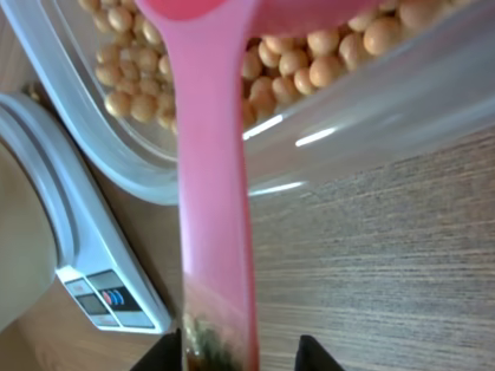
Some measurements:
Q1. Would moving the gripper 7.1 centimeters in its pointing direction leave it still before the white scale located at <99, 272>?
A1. Yep.

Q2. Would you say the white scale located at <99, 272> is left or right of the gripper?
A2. left

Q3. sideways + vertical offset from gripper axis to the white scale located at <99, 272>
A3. 10.9 centimeters left / 9.4 centimeters down.

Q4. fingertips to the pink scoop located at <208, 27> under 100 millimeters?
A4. Yep.

